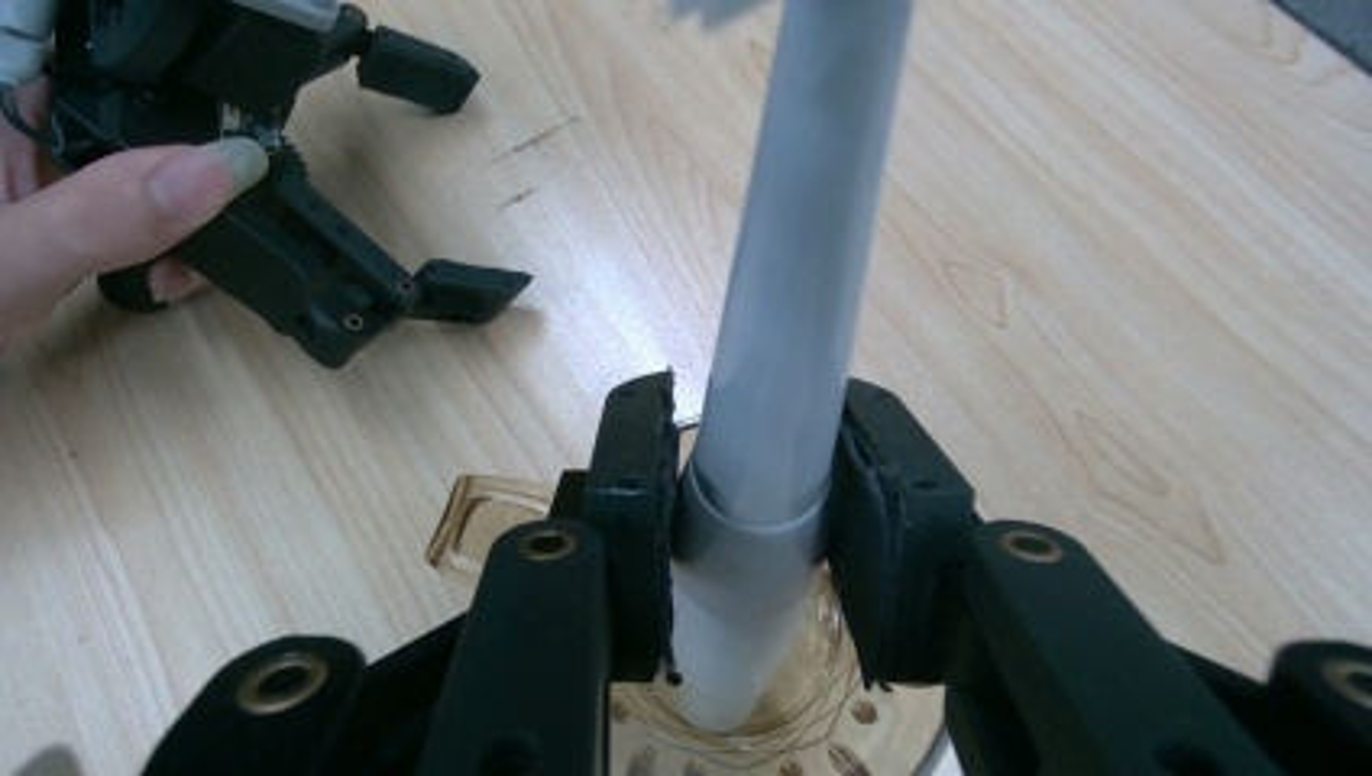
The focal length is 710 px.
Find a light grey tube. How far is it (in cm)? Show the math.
Pixel: (800, 273)
Endpoints: (716, 349), (847, 371)
Size in the image = sqrt((847 - 716)^2 + (371 - 349)^2) = 133 px
Real size ≈ 1.5 cm
Depth = focal length * real size / size in the image = 710 * 1.5 / 133 = 8.0 cm
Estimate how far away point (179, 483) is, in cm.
24.0
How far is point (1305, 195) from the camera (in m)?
0.260
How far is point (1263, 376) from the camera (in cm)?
23.9
